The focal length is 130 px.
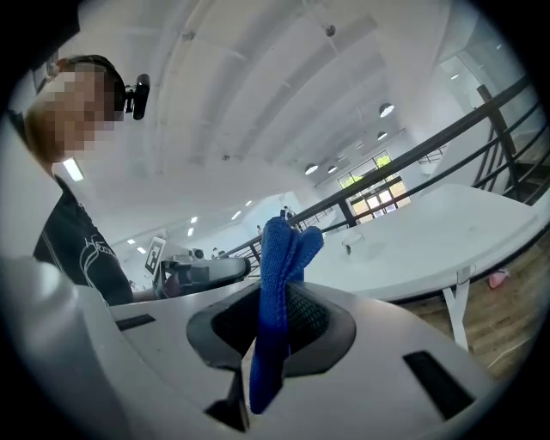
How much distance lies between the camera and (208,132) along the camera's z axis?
268.1cm

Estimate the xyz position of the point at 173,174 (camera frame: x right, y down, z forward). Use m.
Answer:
(-2.737, -1.164, 2.872)

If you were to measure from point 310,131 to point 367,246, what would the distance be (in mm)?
5420

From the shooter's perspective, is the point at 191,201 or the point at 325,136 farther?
the point at 325,136

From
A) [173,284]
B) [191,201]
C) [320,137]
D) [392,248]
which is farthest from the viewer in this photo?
[320,137]

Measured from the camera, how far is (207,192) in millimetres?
3522

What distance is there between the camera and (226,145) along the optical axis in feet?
11.474

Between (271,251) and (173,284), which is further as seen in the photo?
(173,284)

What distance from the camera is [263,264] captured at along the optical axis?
0.100 metres

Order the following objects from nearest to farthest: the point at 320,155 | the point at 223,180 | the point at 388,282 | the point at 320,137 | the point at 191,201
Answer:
the point at 388,282 → the point at 191,201 → the point at 223,180 → the point at 320,137 → the point at 320,155

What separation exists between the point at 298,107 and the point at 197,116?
292.9 cm

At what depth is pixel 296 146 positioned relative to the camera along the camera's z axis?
197.86 inches

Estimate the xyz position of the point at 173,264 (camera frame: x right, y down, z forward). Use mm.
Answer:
(-160, 73, 167)

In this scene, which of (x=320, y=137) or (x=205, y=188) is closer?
(x=205, y=188)

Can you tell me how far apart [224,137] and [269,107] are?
1.515 metres

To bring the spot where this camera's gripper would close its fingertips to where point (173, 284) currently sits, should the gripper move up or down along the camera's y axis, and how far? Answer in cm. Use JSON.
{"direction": "down", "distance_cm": 4.9}

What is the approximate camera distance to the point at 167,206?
2710 mm

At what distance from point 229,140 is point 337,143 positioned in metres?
5.249

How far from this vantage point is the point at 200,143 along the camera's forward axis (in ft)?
9.349

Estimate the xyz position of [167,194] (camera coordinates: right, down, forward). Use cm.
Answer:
(-275.4, -60.0, 273.2)

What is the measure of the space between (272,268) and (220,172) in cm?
441.7

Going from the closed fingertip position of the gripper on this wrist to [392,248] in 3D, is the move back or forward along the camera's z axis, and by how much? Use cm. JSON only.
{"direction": "forward", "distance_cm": 27.2}

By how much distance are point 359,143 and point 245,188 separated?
6.159 m

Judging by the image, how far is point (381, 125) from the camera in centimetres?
444.3

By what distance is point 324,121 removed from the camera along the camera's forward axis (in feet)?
13.634

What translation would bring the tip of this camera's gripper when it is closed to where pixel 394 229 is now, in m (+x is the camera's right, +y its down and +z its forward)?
(0.559, 0.002, 0.369)

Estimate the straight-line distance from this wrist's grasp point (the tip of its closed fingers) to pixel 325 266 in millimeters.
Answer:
558
